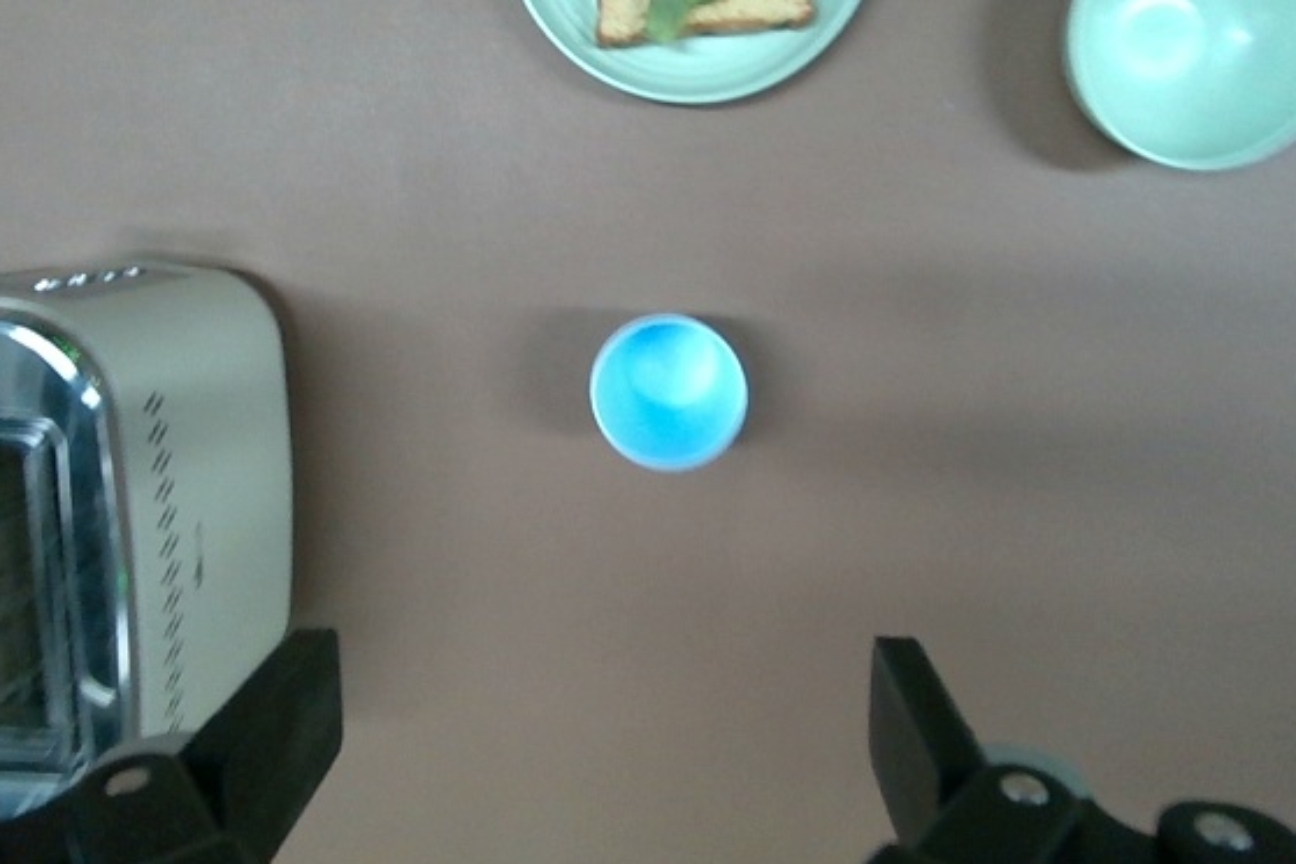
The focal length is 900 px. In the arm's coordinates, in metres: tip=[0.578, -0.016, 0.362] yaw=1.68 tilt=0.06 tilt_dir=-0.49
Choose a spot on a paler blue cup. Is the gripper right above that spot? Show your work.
Paler blue cup: pixel (670, 393)
Spot straight below the gripper: (668, 367)
Error right in the image ≈ 0.000 m
Error up in the image ≈ -0.016 m
Image right, in the arm's axes = (cos(yaw), sin(yaw)) = (cos(1.68), sin(1.68)) = (-0.109, 0.994)
Image up, in the arm's axes = (-sin(yaw), cos(yaw)) = (-0.994, -0.109)
Move = error right × image right + error up × image up = 0.000 × (-0.109, 0.994) + (-0.016) × (-0.994, -0.109) = (0.016, 0.002) m
New position = tip + move = (0.578, -0.016) + (0.016, 0.002) = (0.594, -0.014) m
Distance to move = √(0.016² + 0.002²) = 0.016 m
Lined up (within 0.02 m)? 0.016 < 0.02, so yes
